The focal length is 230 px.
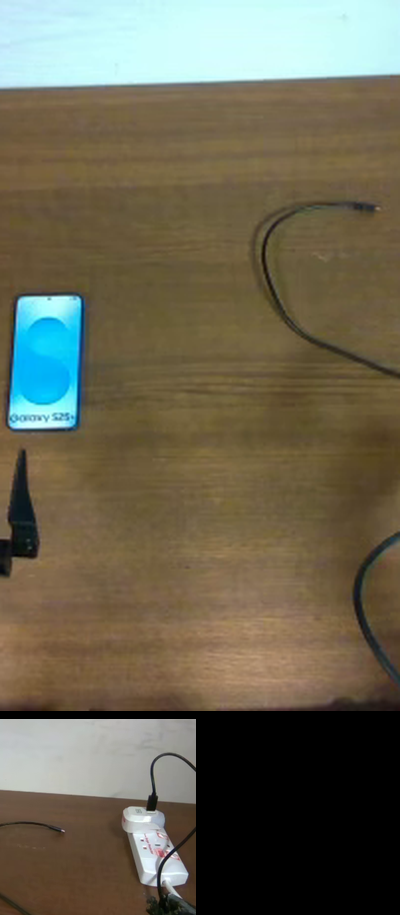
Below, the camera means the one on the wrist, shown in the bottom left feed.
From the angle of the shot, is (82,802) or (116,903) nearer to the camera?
(116,903)

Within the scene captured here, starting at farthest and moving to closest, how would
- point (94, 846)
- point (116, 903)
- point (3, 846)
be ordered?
point (94, 846), point (3, 846), point (116, 903)

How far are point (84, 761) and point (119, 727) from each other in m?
0.112

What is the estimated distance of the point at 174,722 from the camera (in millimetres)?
562

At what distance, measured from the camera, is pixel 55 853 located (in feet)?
1.343

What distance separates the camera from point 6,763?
1.960ft

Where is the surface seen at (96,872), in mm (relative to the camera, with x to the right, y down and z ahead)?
(-4, 88, 381)

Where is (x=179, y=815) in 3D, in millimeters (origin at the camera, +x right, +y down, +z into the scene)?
(183, -4, 590)

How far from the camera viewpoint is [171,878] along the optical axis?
0.365 meters

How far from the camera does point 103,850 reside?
0.435 m

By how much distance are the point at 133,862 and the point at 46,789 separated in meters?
0.335

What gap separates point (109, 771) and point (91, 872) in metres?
0.314

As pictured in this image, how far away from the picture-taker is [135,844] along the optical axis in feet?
1.357

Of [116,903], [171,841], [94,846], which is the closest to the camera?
[116,903]

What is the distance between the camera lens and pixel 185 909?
0.277ft

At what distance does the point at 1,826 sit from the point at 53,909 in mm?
240

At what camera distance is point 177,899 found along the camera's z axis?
9.1 cm

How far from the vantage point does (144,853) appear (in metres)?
0.395

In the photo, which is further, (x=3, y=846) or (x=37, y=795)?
(x=37, y=795)

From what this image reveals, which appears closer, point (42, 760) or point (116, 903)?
point (116, 903)

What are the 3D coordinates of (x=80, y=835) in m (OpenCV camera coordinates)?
(-0.036, 0.038, 0.468)

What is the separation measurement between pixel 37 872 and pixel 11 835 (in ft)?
0.391

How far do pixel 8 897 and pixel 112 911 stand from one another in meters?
0.142
